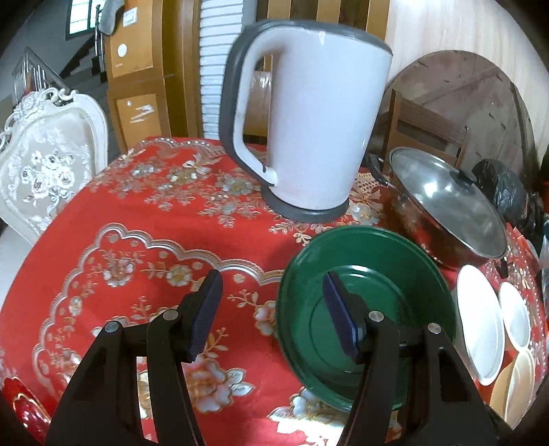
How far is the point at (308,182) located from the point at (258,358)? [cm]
19.6 centimeters
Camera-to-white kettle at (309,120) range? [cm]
19.3 centimeters
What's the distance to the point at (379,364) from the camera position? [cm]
4.9 centimeters
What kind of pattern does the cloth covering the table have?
It has a floral pattern with scalloped, lace-like borders.
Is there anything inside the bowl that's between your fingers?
No, it's empty.
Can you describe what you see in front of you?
Your dark gripper fingers are reaching towards a green bowl on a table with a red patterned cloth. Behind the bowl are a white kettle and a pot with a glass lid, and some white dishes stand at the right. Ornate white chair backs and wooden furniture are visible in the background.
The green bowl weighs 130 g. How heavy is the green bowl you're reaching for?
130 g
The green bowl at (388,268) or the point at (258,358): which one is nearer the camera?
the point at (258,358)
